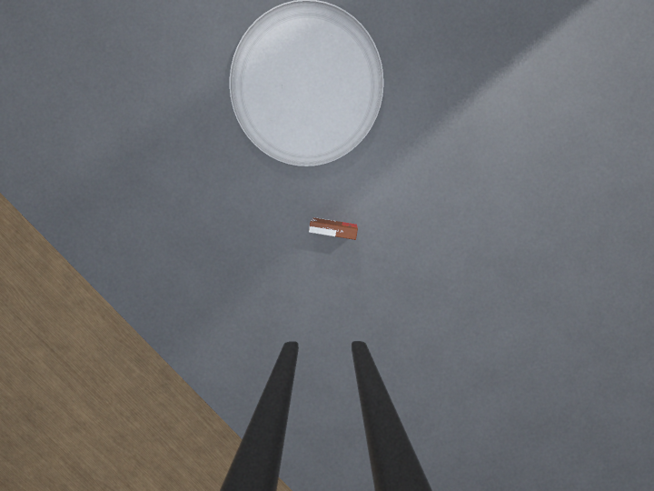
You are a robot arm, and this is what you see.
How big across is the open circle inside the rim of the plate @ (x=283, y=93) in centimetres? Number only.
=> 17.2
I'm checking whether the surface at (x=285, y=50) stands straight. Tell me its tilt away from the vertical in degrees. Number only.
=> 90
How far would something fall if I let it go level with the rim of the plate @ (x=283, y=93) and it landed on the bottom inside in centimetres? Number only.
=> 0.9
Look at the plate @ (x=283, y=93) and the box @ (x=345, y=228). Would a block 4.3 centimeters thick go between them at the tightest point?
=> yes
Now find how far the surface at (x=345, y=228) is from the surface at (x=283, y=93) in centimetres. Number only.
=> 17.4
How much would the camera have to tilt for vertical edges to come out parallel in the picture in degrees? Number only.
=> 79
